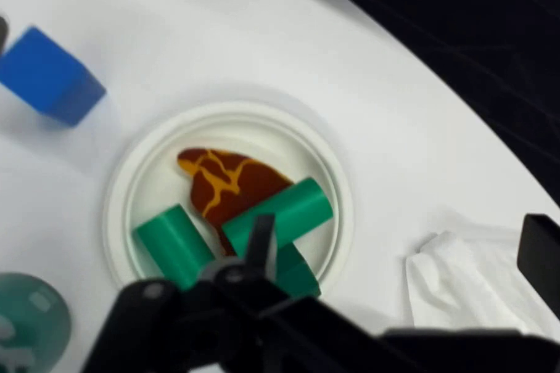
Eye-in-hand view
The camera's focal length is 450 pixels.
The angular block near 44,74 is roughly 2.9 centimetres across.
The range from the camera to the angular block near 44,74 is 20.3 centimetres.
